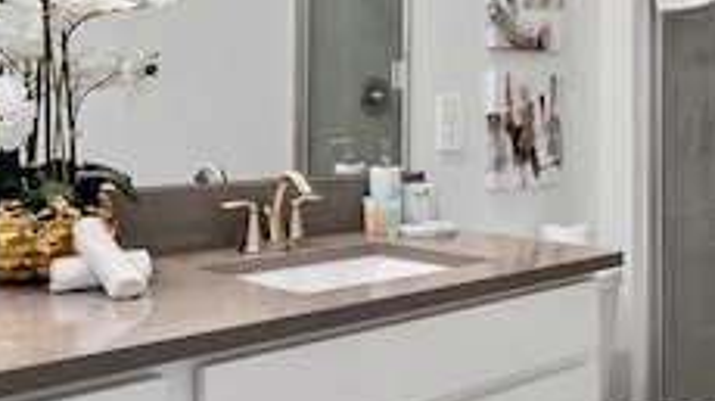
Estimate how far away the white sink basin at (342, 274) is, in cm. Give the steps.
Opposite edges: (240, 278), (445, 265)
True span ~ 37.3 cm
Span in the image = sqrt((445 - 240)**2 + (278 - 265)**2) = 205 px
Focal length ~ 980 px
Distance from the camera = focal length * true span / span in the image = 980 * 37.3 / 205 = 178.3 cm
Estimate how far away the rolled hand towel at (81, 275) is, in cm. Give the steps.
Opposite edges: (49, 275), (154, 269)
True span ~ 14.8 cm
Span in the image = sqrt((154 - 49)**2 + (275 - 269)**2) = 105 px
Distance from the camera = focal length * true span / span in the image = 980 * 14.8 / 105 = 138.1 cm
